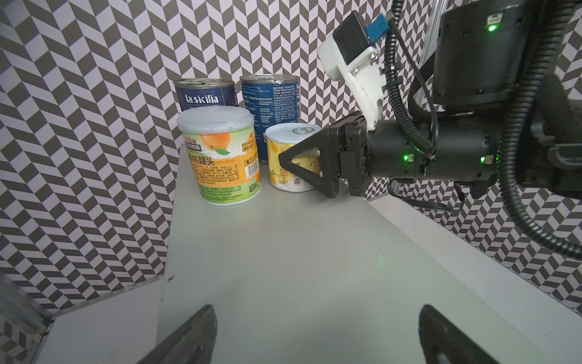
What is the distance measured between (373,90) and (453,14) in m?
0.072

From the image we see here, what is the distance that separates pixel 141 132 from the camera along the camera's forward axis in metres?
0.432

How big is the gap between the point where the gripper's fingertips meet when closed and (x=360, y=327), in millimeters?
56

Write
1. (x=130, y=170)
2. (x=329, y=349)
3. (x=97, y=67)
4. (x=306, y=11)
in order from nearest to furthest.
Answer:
(x=329, y=349)
(x=97, y=67)
(x=130, y=170)
(x=306, y=11)

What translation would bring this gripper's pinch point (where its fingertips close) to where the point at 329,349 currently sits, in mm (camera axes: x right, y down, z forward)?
(9, 33, 28)

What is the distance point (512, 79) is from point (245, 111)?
23.2 centimetres

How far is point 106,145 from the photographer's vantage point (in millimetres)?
414

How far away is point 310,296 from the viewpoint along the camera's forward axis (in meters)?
0.149

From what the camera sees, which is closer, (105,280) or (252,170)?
(252,170)

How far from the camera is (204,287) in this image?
0.152 meters

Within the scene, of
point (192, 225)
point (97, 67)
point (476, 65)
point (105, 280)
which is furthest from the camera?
point (105, 280)

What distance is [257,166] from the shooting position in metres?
0.251

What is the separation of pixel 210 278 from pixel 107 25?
1.556ft

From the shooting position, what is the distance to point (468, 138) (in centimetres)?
16.6

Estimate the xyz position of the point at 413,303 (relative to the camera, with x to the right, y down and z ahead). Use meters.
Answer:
(0.072, 0.070, 0.147)

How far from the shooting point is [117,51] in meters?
0.368

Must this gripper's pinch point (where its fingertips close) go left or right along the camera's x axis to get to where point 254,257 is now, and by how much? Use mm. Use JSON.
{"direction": "left", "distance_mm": 51}

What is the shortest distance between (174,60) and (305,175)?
15.77 inches

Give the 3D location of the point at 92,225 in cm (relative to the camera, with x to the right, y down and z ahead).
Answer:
(-50.6, 5.5, 46.1)

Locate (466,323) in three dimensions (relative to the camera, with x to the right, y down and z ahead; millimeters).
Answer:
(103, 78, 137)

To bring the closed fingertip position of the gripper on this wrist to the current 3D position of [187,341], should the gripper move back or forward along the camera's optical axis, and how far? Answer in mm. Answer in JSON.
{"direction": "back", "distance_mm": 22}

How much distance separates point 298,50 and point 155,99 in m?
0.346

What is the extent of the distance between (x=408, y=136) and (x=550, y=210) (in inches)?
27.58

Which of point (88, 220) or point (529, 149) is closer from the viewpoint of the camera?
point (529, 149)

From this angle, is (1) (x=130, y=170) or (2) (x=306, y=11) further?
(2) (x=306, y=11)

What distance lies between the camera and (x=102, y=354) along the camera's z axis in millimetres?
420

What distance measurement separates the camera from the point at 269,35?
0.468 meters
